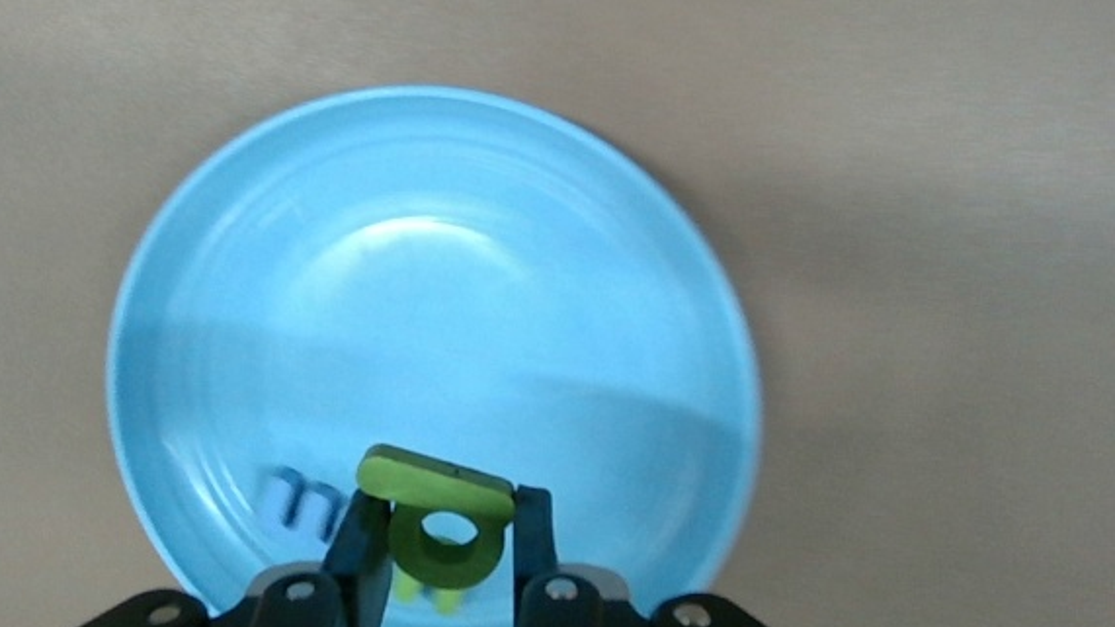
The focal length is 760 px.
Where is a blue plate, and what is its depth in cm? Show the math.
Location: (436, 270)
Edges: (110, 349), (750, 346)
Size in the image = √((750 − 110)² + (349 − 346)²) = 640 px
Actual size ≈ 19.3 cm
Depth = focal length × actual size / size in the image = 760 × 19.3 / 640 = 22.9 cm
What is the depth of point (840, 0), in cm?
22.2
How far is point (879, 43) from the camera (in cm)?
22.3
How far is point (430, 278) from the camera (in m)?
0.243
